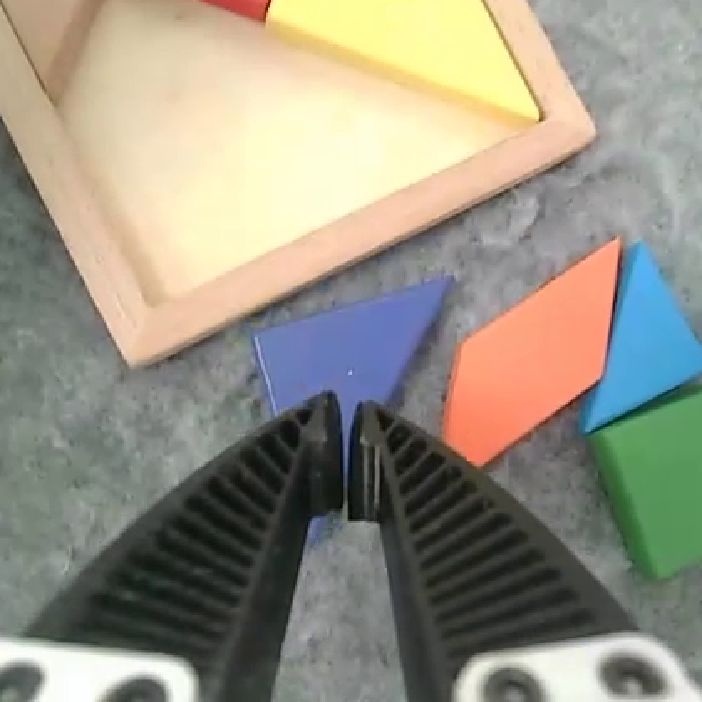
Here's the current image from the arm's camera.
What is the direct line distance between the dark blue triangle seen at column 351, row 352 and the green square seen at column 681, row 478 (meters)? 0.082
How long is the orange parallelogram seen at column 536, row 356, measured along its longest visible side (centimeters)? 5.1
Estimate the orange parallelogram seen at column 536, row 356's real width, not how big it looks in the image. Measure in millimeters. 25
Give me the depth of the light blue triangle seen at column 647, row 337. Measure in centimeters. 18.1
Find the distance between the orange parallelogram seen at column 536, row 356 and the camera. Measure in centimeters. 17.6
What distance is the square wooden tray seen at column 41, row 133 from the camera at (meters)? 0.163
